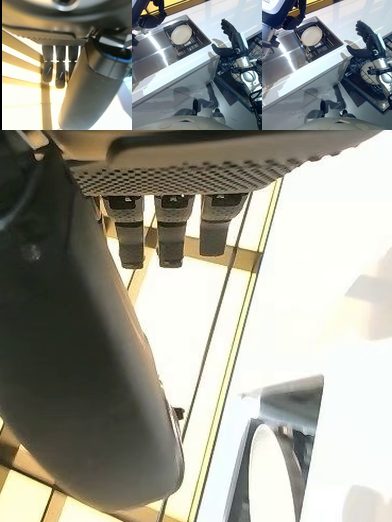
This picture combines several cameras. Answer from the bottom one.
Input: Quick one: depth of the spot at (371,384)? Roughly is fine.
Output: roughly 0.18 m
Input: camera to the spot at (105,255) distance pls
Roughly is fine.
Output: roughly 0.06 m
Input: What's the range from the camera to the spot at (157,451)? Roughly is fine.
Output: roughly 0.08 m
